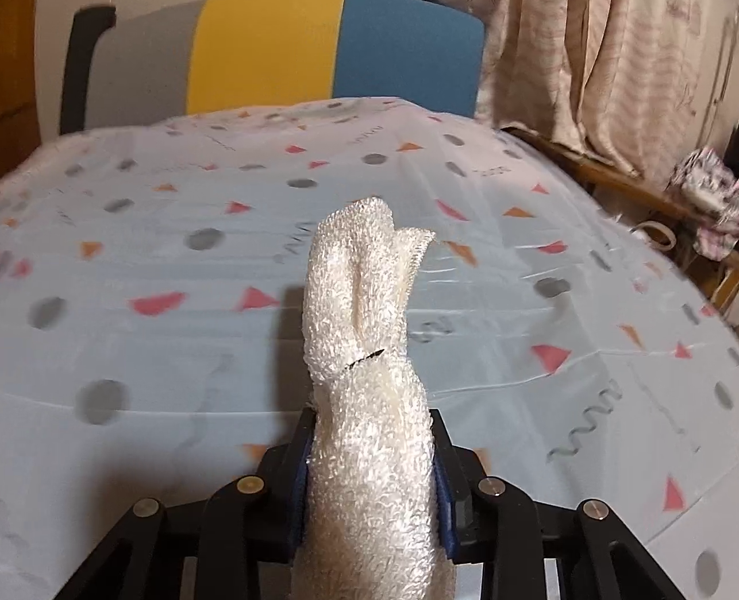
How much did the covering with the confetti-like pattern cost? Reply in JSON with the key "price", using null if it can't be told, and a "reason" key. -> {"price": null, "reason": "The photo does not show what it cost."}
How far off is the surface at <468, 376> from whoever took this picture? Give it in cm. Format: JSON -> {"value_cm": 18.7}
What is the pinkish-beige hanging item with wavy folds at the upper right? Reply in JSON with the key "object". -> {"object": "curtain"}
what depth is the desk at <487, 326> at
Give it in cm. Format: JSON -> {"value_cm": 21.9}
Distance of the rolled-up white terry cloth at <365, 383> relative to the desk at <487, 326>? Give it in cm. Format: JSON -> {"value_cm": 14.1}
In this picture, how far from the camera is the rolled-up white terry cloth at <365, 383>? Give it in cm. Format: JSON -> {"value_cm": 10.2}
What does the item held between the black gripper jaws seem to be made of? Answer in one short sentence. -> It seems to be made of looped terry fabric.
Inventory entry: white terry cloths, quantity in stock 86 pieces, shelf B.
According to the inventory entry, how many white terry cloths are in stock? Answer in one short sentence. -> The entry lists 86 pieces in stock.
